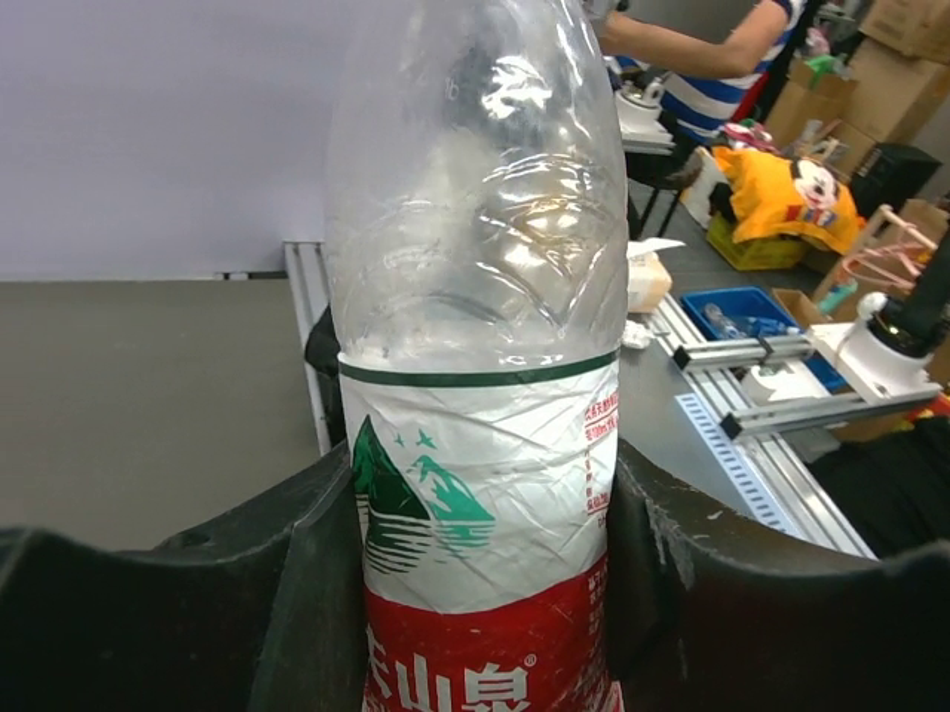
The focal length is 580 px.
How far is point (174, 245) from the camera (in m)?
0.741
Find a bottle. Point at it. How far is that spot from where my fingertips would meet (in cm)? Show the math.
Where the fingertips would meet: at (486, 431), depth ≈ 14.9 cm
Bottle: at (477, 178), depth ≈ 9.5 cm
Forward = object depth - fingertip depth = 9.5 - 14.9 = -5.4 cm
Right of the fingertips ≈ -0.2 cm
Down from the fingertips ≈ -4.8 cm
Straight-line distance = sqrt(forward^2 + right^2 + down^2) = sqrt((-5.4)^2 + (-0.2)^2 + (-4.8)^2) = 7.2 cm
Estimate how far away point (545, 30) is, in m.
0.099
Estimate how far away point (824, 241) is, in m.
2.627
